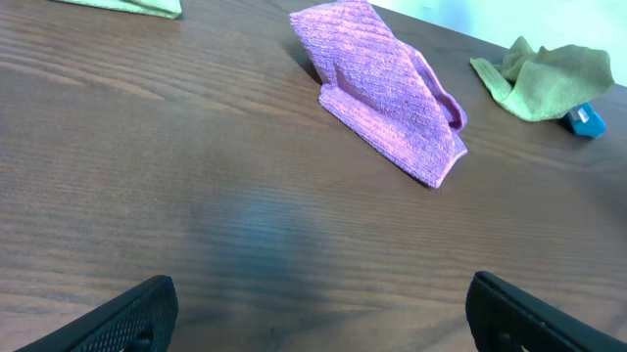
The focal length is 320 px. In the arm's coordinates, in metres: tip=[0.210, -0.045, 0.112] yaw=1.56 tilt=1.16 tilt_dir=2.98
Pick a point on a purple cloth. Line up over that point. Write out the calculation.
Purple cloth: pixel (384, 96)
Where the gripper would land: below the picture
Gap right in the picture ≈ 0.098 m
Gap up in the picture ≈ 0.228 m
Picture right, in the arm's axes = (cos(yaw), sin(yaw)) = (cos(1.56), sin(1.56)) = (0.011, 1.000)
Picture up, in the arm's axes = (-sin(yaw), cos(yaw)) = (-1.000, 0.011)
Move = gap right × picture right + gap up × picture up = 0.098 × (0.011, 1.000) + 0.228 × (-1.000, 0.011) = (-0.227, 0.101) m
Goal = tip + move = (0.210, -0.045) + (-0.227, 0.101) = (-0.017, 0.056) m
Distance to move = √((-0.227)² + 0.101²) = 0.248 m
Lined up before the move (within 0.02 m)? 0.248 ≥ 0.02, so no
